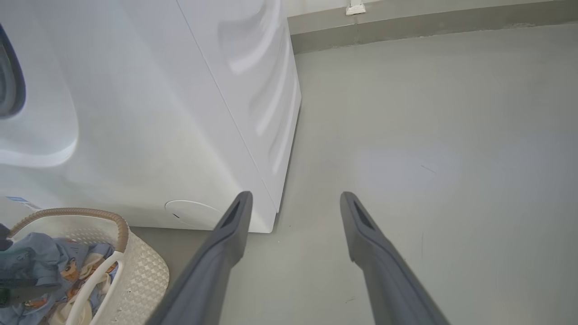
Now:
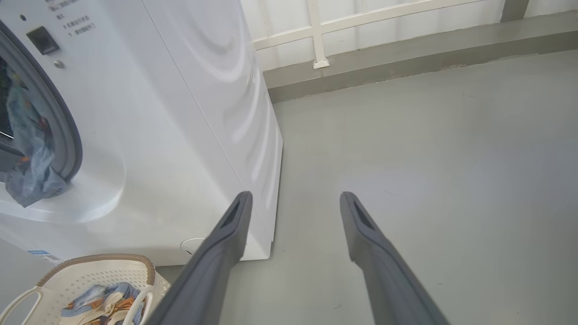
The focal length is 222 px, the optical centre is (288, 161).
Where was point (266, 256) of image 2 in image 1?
[268, 230]
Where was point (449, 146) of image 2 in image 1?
[511, 119]
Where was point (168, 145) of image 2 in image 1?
[118, 49]
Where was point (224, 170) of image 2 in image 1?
[214, 109]
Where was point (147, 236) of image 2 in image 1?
[123, 192]
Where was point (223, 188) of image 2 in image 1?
[212, 136]
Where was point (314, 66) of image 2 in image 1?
[347, 11]
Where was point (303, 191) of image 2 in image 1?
[320, 157]
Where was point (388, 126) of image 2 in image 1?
[433, 88]
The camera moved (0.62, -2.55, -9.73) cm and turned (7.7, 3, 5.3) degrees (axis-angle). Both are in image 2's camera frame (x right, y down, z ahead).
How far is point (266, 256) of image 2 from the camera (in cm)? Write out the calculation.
Match in image 1: (268, 230)
Lens distortion: small
With the camera's turn undone = (268, 230) rotated by (-7.7, -3, -5.3) degrees = (263, 267)
Parallax in y = 267 − 256 = 11 px
Pixels from centre = 267 − 161 = 106 px
Depth = (focal length × move down − pixels from centre × move ahead) ÷ parallax = (222 × (-2.55) − 106 × (-9.73)) ÷ 11 = (-566.1 − (-1031.38)) ÷ 11 = 465.28 ÷ 11 = 42.3 cm
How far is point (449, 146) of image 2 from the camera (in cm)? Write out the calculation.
Match in image 1: (511, 119)
Lens distortion: too large to triangulate
Depth ≈ 54.1 cm
